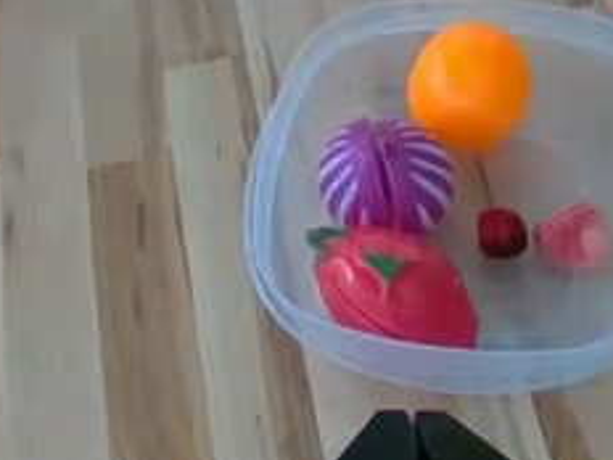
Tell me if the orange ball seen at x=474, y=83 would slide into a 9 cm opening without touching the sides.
Yes
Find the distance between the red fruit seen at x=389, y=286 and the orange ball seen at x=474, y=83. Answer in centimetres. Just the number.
9.7
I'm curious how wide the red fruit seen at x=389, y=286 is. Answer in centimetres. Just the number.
4.1
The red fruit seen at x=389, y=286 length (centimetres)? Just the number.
6.2
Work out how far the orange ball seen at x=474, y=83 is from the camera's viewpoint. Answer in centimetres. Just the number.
35.9
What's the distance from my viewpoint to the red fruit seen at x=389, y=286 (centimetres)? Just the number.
33.1
